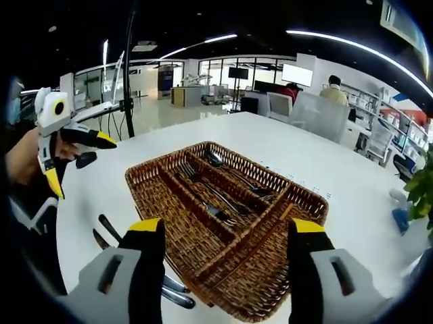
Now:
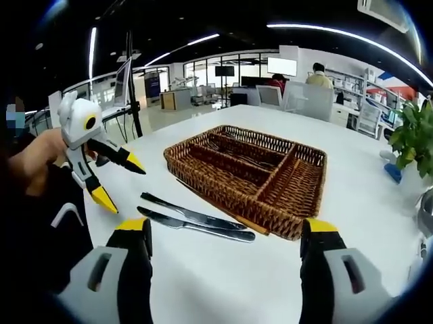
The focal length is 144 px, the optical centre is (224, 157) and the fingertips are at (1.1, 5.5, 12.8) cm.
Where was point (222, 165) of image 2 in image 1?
[186, 202]
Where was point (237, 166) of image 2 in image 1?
[199, 210]
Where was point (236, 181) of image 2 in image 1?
[196, 229]
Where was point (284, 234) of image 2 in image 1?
[234, 310]
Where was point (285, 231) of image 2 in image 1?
[237, 306]
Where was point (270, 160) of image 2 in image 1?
[250, 205]
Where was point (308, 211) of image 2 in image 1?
[276, 287]
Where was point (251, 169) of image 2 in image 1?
[213, 221]
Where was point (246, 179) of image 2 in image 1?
[209, 228]
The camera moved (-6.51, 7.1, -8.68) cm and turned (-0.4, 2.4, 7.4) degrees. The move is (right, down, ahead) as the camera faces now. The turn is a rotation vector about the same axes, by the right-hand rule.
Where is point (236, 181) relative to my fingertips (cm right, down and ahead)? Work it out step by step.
In image 1: (196, 229)
Lens distortion: too large to triangulate
Depth by eye ≈ 29.9 cm
Right of the camera ≈ 2.6 cm
Down from the camera ≈ 5.2 cm
From the fingertips = (right, down, depth) - fingertips = (2.6, 5.2, 29.9) - (1.1, 5.5, 12.8) = (1.5, -0.3, 17.1) cm
Would the fingertips close on that exact spot? no
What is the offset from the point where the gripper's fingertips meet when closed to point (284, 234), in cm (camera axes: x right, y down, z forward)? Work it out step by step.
In image 1: (234, 310)
Lens distortion: too large to triangulate
Depth by eye ≈ 17.9 cm
Right of the camera ≈ 9.0 cm
Down from the camera ≈ 11.7 cm
From the fingertips = (right, down, depth) - fingertips = (9.0, 11.7, 17.9) - (1.1, 5.5, 12.8) = (7.9, 6.2, 5.1) cm
Would the fingertips close on that exact spot? no
